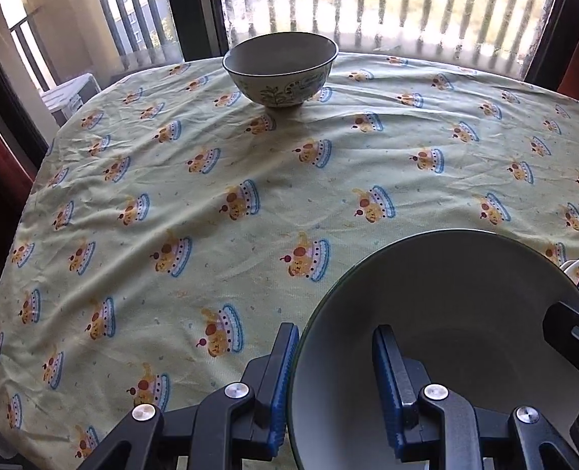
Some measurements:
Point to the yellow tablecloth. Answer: (x=280, y=182)
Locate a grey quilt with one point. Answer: I can't spot any grey quilt.
